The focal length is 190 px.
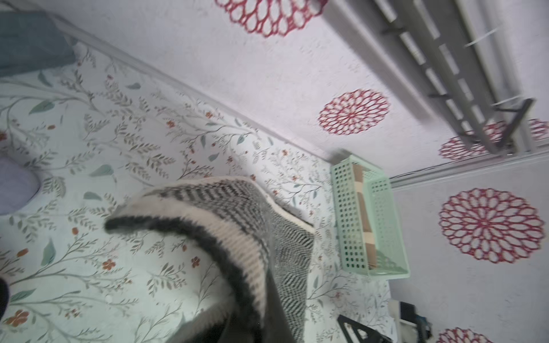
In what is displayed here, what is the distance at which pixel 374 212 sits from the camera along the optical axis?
0.709m

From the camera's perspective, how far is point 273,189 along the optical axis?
489mm

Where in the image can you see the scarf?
(207, 214)

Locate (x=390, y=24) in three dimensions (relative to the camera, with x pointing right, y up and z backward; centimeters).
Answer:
(16.0, 16.9, -23.7)

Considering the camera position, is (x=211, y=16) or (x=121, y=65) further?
(x=121, y=65)

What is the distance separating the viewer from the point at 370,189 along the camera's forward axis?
73.5 cm

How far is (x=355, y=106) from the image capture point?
18.48 inches

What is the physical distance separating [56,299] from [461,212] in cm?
100.9

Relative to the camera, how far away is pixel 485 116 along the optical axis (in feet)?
1.287

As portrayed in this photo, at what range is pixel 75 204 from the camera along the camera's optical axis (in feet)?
0.926

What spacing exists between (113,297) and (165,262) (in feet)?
0.247

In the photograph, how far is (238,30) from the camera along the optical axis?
33.0cm

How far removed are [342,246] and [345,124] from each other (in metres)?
0.330

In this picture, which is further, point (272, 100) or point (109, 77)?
point (272, 100)

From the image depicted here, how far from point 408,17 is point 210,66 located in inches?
12.76

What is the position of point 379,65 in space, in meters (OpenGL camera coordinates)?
(0.227, 0.191, -0.370)

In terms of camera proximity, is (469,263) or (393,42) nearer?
(393,42)

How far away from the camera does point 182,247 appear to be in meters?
0.344
